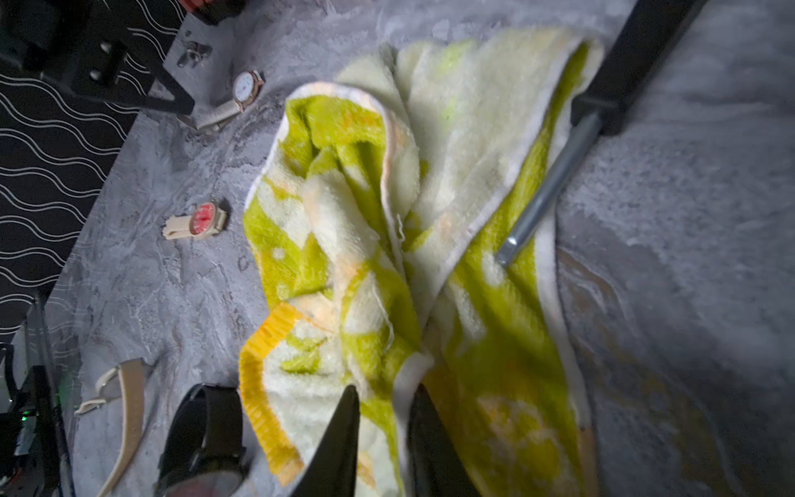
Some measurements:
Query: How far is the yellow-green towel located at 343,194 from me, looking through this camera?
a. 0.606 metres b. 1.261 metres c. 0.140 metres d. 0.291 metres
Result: c
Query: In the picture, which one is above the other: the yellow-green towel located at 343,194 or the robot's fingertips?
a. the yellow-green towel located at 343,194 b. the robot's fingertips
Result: a
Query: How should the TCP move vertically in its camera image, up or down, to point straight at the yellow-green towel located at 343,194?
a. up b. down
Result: a
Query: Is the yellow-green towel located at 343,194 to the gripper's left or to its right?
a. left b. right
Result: a
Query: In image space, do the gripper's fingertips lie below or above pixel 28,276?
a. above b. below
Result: b
